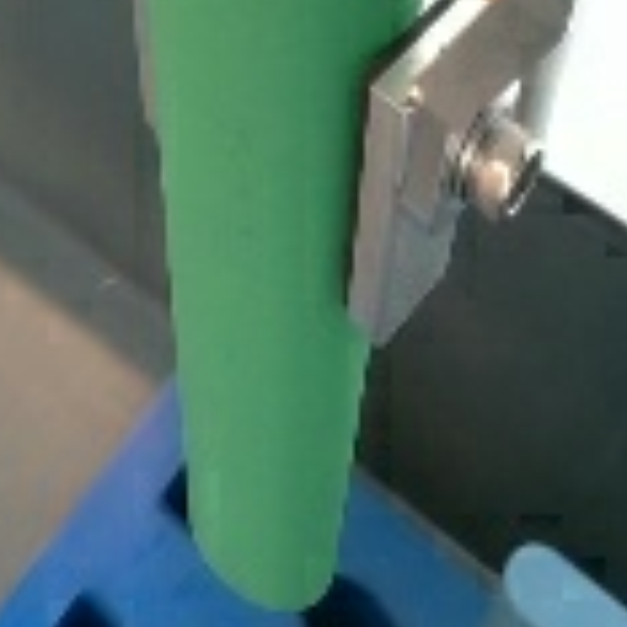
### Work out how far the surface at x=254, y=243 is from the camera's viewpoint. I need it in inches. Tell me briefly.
About 5.4 in from the camera.

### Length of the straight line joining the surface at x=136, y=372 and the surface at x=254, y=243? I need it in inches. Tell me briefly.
Estimated: 12.9 in.

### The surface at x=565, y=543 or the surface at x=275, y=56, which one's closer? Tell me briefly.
It looks like the surface at x=275, y=56 is nearer.

